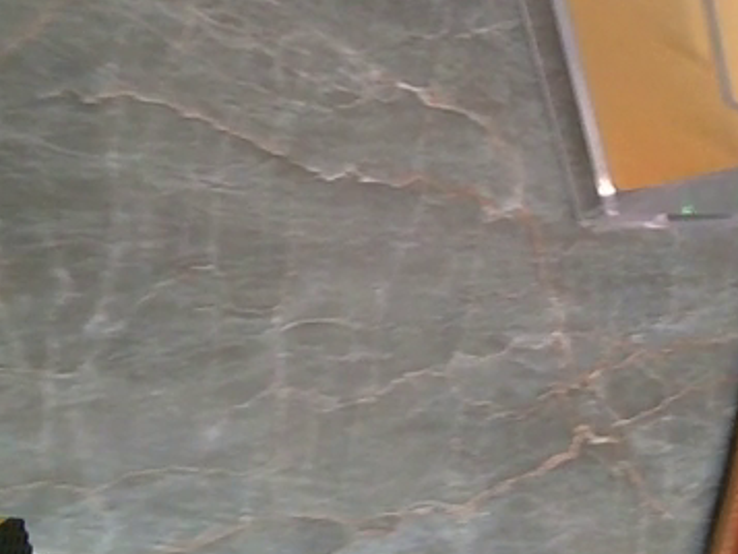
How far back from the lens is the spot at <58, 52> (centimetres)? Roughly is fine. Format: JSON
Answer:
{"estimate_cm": 15}
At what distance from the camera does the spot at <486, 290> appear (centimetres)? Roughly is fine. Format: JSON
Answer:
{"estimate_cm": 19}
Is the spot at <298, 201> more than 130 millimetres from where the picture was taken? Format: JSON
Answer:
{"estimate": true}
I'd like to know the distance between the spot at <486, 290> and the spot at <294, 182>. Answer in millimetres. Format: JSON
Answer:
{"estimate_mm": 54}
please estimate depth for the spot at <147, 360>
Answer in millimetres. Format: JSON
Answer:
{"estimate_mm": 166}
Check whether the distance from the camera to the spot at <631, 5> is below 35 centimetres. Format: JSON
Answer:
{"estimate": true}
